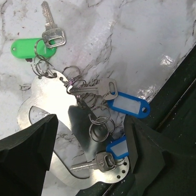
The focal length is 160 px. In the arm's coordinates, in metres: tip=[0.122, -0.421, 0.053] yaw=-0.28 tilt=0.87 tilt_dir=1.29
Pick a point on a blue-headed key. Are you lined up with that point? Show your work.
Blue-headed key: pixel (129, 105)
Spot straight below the gripper: (92, 114)
Gap right in the picture ≈ 0.041 m
Gap up in the picture ≈ 0.011 m
Picture right, in the arm's axes = (cos(yaw), sin(yaw)) = (cos(-0.28), sin(-0.28)) = (0.961, -0.276)
Picture up, in the arm's axes = (-sin(yaw), cos(yaw)) = (0.276, 0.961)
Move = gap right * picture right + gap up * picture up = 0.041 * (0.961, -0.276) + 0.011 * (0.276, 0.961) = (0.042, -0.001) m
Goal = tip + move = (0.122, -0.421) + (0.042, -0.001) = (0.164, -0.422) m
Length of the move = sqrt(0.042^2 + (-0.001)^2) = 0.042 m
Lined up (within 0.02 m)? 0.042 >= 0.02, so no
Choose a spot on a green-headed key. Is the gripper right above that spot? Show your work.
Green-headed key: pixel (28, 49)
Spot straight below the gripper: (92, 114)
Gap right in the picture ≈ -0.072 m
Gap up in the picture ≈ 0.072 m
Picture right, in the arm's axes = (cos(yaw), sin(yaw)) = (cos(-0.28), sin(-0.28)) = (0.961, -0.276)
Picture up, in the arm's axes = (-sin(yaw), cos(yaw)) = (0.276, 0.961)
Move = gap right * picture right + gap up * picture up = -0.072 * (0.961, -0.276) + 0.072 * (0.276, 0.961) = (-0.049, 0.089) m
Goal = tip + move = (0.122, -0.421) + (-0.049, 0.089) = (0.073, -0.332) m
Length of the move = sqrt((-0.049)^2 + 0.089^2) = 0.102 m
Lined up (within 0.02 m)? 0.102 >= 0.02, so no
